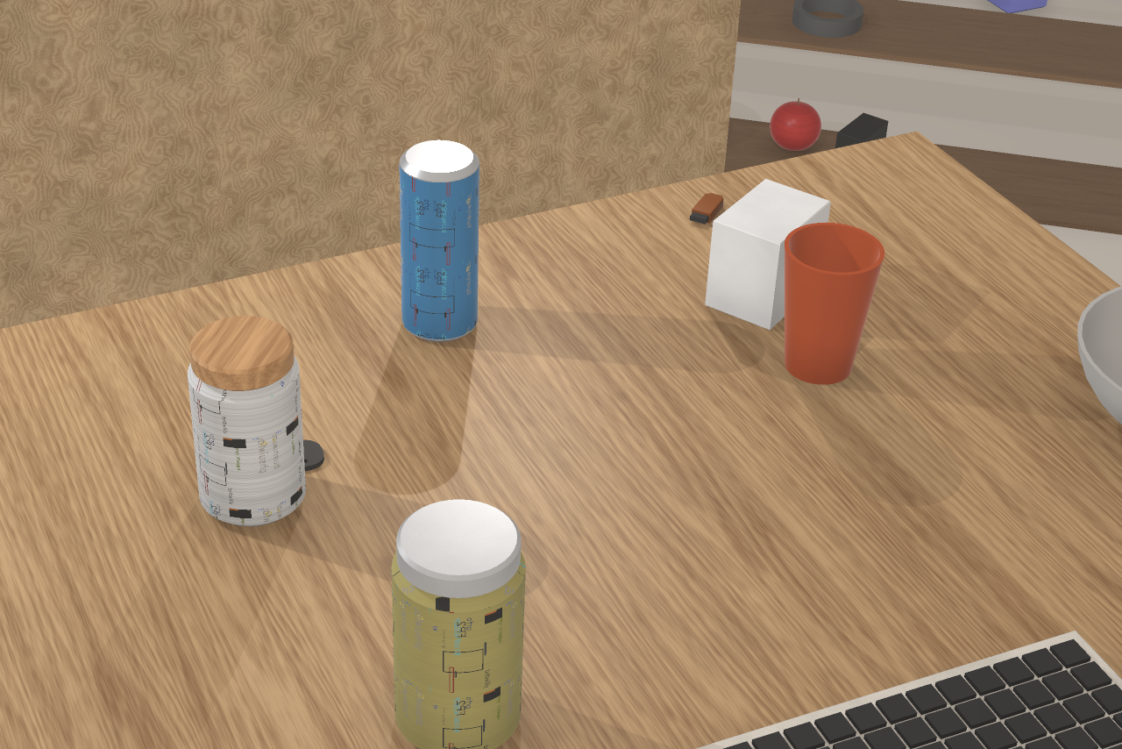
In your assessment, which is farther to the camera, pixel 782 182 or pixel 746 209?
pixel 782 182

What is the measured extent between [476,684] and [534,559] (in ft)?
0.58

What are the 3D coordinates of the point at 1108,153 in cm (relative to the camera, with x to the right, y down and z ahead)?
(83.9, -33.8, 287.4)

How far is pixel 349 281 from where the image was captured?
4.467 feet

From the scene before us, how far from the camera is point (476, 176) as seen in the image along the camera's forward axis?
1242 mm

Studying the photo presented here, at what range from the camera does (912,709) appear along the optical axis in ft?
3.30

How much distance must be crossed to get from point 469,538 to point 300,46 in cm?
81.2

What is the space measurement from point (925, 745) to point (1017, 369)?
39.1 centimetres

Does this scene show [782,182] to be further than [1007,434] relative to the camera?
Yes

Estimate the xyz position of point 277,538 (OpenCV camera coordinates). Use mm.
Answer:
(-170, 99, 1126)

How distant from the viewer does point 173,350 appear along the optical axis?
1.28m

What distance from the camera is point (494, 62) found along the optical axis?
1.74 metres

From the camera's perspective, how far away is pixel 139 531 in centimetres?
112.7

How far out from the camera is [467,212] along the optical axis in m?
1.25

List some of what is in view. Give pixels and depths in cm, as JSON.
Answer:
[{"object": "plug", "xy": [706, 208], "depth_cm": 144.9}, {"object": "box", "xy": [757, 251], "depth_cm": 130.2}]

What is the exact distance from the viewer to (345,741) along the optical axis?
3.262ft

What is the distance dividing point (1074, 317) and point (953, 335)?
9.7 cm

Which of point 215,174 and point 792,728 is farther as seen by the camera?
point 215,174
